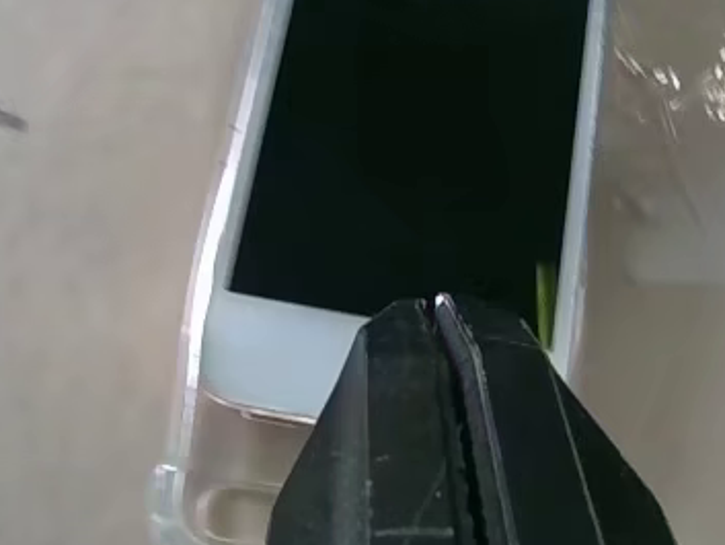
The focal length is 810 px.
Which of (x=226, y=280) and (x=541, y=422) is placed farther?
(x=226, y=280)

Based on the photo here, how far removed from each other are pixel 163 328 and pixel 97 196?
0.085 ft

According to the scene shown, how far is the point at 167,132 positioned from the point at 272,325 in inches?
1.74

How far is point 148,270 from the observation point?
13.4 cm

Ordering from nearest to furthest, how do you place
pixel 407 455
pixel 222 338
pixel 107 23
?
1. pixel 407 455
2. pixel 222 338
3. pixel 107 23

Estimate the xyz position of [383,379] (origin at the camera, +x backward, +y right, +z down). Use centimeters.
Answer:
(-7.2, 0.2, 1.0)

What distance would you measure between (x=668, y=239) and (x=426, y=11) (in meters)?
0.061

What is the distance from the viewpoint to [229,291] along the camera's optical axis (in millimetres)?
122

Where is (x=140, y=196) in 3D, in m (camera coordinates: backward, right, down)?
(-0.138, -0.038, -0.013)

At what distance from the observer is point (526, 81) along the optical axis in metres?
0.137

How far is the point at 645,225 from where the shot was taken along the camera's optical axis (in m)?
0.152

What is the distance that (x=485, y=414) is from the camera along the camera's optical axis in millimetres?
68

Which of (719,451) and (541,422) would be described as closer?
(541,422)

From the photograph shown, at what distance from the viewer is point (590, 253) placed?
0.148m

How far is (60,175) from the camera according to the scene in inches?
5.41

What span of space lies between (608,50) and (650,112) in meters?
0.015

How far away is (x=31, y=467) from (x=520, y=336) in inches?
3.18

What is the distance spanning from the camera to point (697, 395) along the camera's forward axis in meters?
0.142

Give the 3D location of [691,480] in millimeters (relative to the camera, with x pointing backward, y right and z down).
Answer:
(-136, 55, 35)

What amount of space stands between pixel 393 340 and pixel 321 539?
0.95 inches

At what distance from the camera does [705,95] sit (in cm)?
16.4

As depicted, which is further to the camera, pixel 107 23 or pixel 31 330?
pixel 107 23

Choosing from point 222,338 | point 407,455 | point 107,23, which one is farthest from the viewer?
point 107,23
